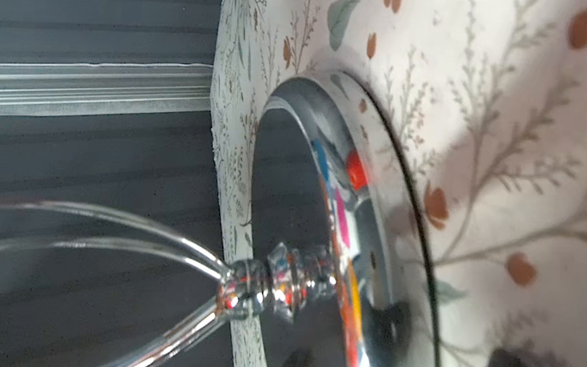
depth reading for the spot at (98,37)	59.8 cm
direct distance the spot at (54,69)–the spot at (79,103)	4.7 cm
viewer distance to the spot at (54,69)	63.9 cm
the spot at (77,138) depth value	65.3 cm
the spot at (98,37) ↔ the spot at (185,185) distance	20.0 cm
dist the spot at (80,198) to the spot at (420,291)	58.6 cm
